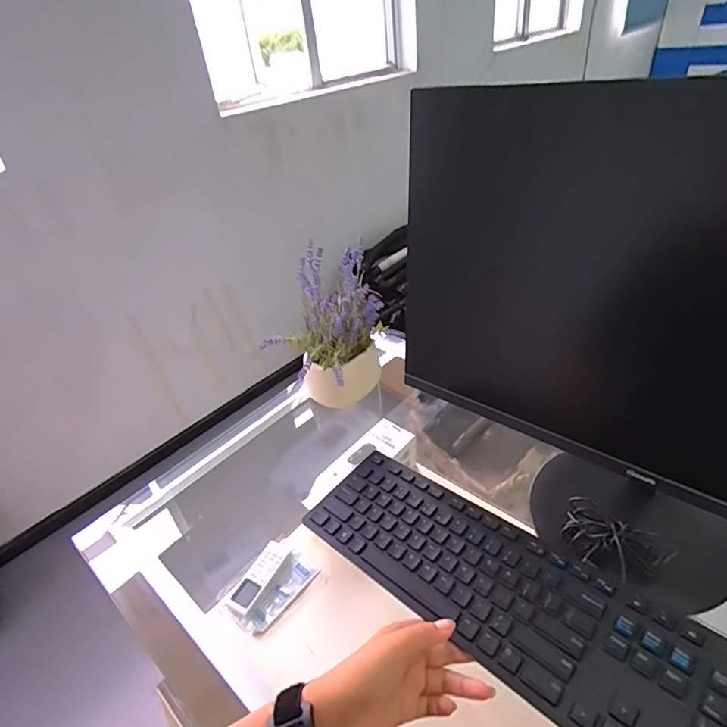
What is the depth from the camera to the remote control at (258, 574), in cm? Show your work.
Edges: (286, 544), (232, 611)
Actual size across the view ~ 14.7 cm
Apparent size = sqrt((286 - 232)**2 + (611 - 544)**2) = 86 px
Focal length ~ 470 px
Distance from the camera = focal length * actual size / apparent size = 470 * 14.7 / 86 = 80.3 cm
